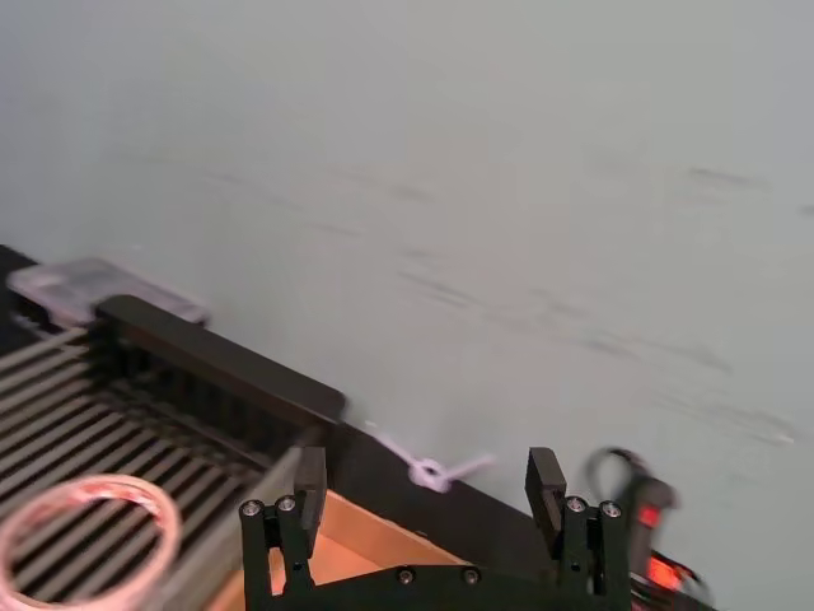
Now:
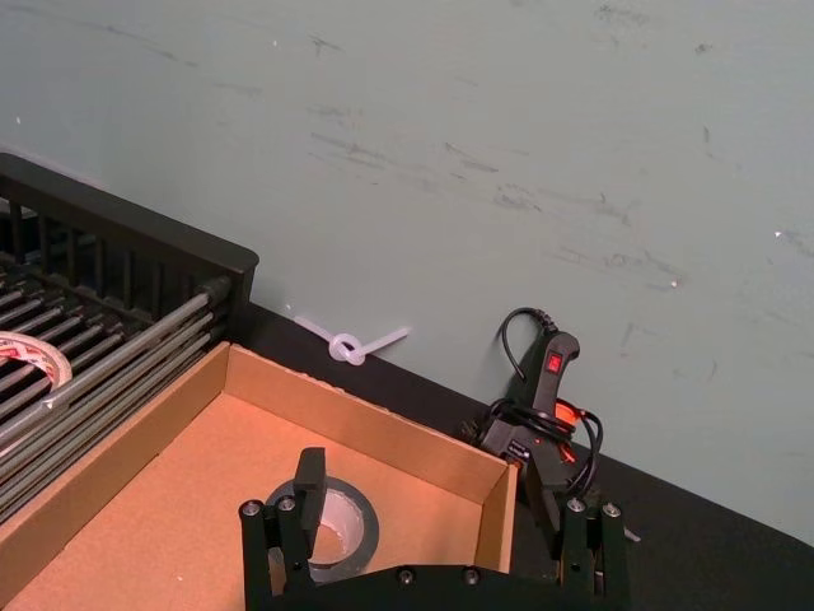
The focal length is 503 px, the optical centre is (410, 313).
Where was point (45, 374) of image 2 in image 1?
[153, 518]
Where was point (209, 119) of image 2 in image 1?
[303, 253]
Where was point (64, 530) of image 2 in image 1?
out of view
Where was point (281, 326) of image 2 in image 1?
[365, 446]
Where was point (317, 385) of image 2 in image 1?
[406, 535]
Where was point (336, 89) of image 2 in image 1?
[424, 234]
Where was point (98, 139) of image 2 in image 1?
[202, 265]
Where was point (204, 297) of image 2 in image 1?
[301, 451]
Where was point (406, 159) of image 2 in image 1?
[492, 300]
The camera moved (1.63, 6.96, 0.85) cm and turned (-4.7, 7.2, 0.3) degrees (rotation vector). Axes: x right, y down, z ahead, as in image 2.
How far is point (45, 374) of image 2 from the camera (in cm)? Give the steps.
Match in image 1: (153, 518)
Lens distortion: small
Corrected for the turn = (153, 518) rotated by (4.7, -7.2, -0.3) degrees = (78, 486)
Shift in y = 486 - 374 = 112 px
Pixels from centre = 486 - 313 = 173 px
Depth = (focal length * move down - pixels from centre * move ahead) / shift = (503 * 6.96 - 173 * 0.85) / 112 = (3500.88 - 147.05) / 112 = 3353.83 / 112 = 29.9 cm
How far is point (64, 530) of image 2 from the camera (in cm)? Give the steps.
Match in image 1: out of view, so can't triangulate
Estimated depth ~ 22.3 cm
